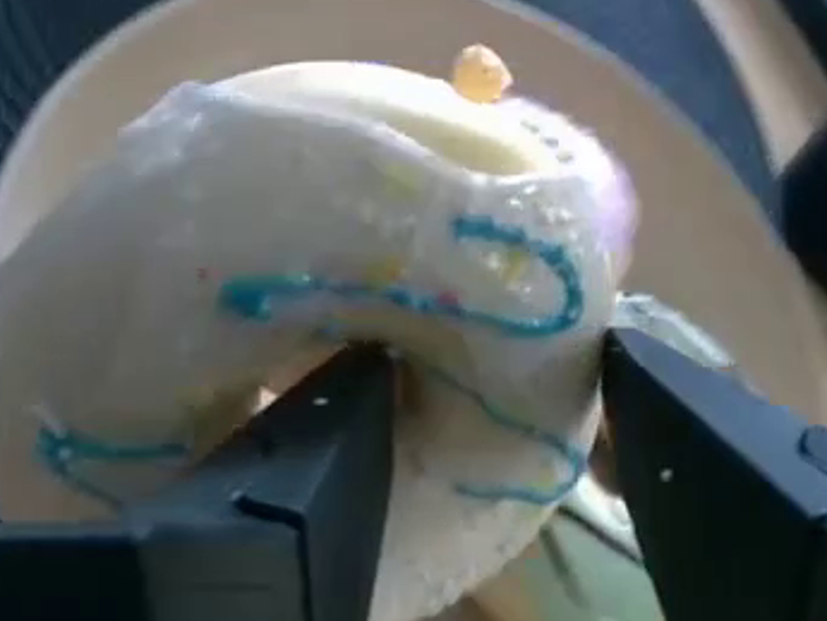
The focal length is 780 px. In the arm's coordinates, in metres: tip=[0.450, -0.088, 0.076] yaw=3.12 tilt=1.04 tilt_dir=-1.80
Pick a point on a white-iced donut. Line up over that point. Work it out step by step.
White-iced donut: at (353, 310)
Spot straight below the gripper: (508, 358)
Error right in the image ≈ -0.024 m
Error up in the image ≈ -0.003 m
Image right, in the arm's axes = (cos(yaw), sin(yaw)) = (cos(3.12), sin(3.12)) = (-1.000, 0.022)
Image up, in the arm's axes = (-sin(yaw), cos(yaw)) = (-0.022, -1.000)
Move = error right × image right + error up × image up = -0.024 × (-1.000, 0.022) + (-0.003) × (-0.022, -1.000) = (0.024, 0.002) m
Goal = tip + move = (0.450, -0.088) + (0.024, 0.002) = (0.474, -0.086) m
Length of the move = √(0.024² + 0.002²) = 0.024 m
Lined up to begin with (within 0.02 m)? 0.024 ≥ 0.02, so no
